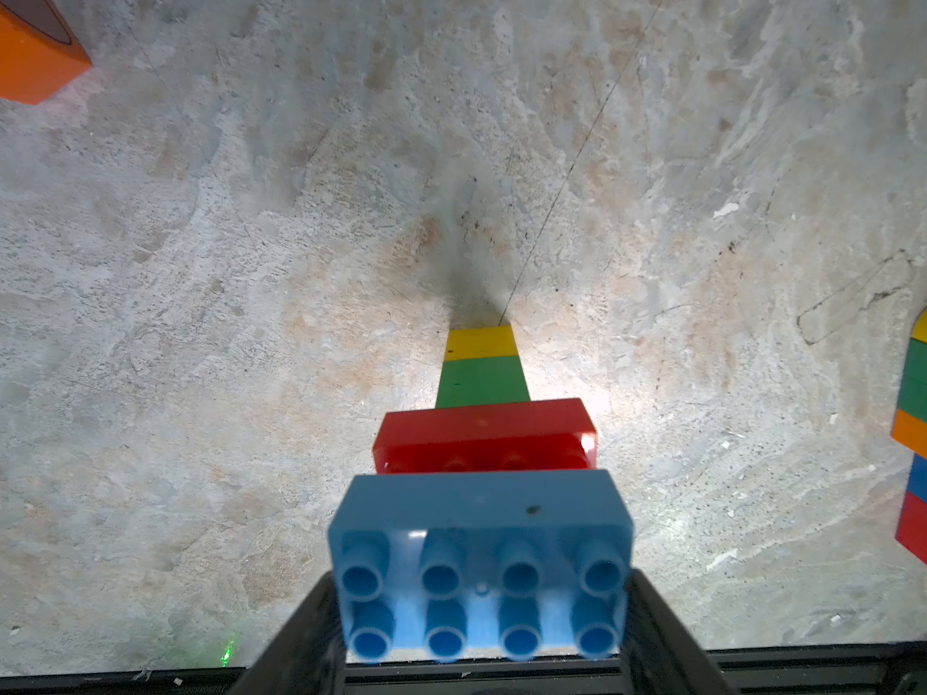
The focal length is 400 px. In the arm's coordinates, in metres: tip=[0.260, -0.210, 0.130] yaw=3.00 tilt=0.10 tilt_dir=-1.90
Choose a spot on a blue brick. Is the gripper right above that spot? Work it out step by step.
Blue brick: at (478, 537)
Going straight down, the gripper lands at: (483, 586)
Gap right in the image ~ -0.001 m
Gap up in the image ~ 0.021 m
Image right, in the arm's axes = (cos(yaw), sin(yaw)) = (cos(3.00), sin(3.00)) = (-0.990, 0.141)
Image up, in the arm's axes = (-sin(yaw), cos(yaw)) = (-0.141, -0.990)
Move = gap right * image right + gap up * image up = -0.001 * (-0.990, 0.141) + 0.021 * (-0.141, -0.990) = (-0.002, -0.021) m
Goal = tip + move = (0.260, -0.210) + (-0.002, -0.021) = (0.258, -0.231) m
Length of the move = sqrt((-0.002)**2 + (-0.021)**2) = 0.021 m
Lined up (within 0.02 m)? 0.021 >= 0.02, so no
